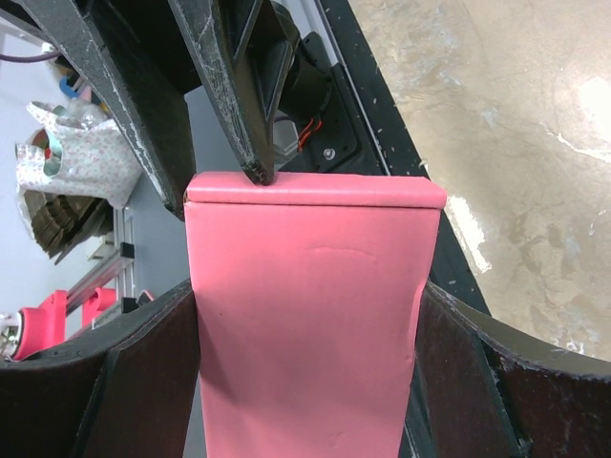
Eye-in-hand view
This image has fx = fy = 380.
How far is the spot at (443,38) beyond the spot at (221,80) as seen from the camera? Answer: Estimated 263 millimeters.
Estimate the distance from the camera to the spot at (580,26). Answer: 294 millimeters.
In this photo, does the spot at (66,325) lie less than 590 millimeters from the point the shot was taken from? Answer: No
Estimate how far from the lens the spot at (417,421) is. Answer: Depth: 317 millimeters.
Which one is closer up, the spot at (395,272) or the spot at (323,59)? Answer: The spot at (395,272) is nearer.
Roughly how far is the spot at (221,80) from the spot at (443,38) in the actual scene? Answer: About 342 millimeters apart.
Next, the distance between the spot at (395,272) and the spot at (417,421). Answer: approx 248 millimeters
